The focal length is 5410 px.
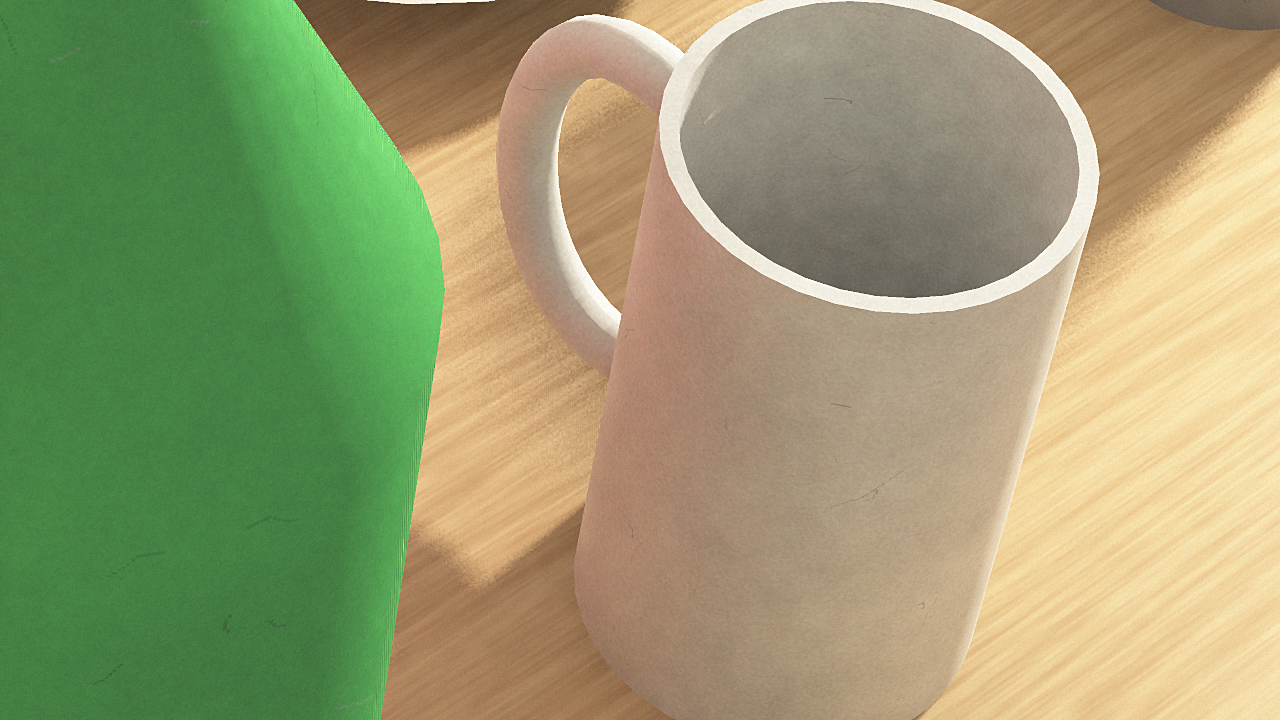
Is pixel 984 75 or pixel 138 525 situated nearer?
pixel 138 525

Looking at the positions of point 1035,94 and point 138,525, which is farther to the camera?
point 1035,94

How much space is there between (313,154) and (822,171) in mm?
286

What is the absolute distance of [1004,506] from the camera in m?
0.848

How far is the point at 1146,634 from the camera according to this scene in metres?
0.890

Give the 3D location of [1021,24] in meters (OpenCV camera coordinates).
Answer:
(0.069, -0.061, 0.980)

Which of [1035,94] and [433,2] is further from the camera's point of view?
[433,2]

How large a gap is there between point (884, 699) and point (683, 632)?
36 mm

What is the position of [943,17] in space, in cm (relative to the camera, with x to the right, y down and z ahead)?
(4.6, -5.2, 82.7)

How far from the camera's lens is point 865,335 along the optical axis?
2.590 feet

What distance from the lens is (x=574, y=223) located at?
0.934 metres

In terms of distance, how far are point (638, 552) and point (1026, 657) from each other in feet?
0.247

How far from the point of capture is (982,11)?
3.220 feet

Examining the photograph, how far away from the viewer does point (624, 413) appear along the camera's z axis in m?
0.837

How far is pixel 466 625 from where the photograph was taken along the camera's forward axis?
873 mm

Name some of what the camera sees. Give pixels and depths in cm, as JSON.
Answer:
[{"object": "mug", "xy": [781, 396], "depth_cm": 80.3}]

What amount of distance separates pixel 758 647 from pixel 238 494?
277mm

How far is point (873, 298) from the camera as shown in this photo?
787mm
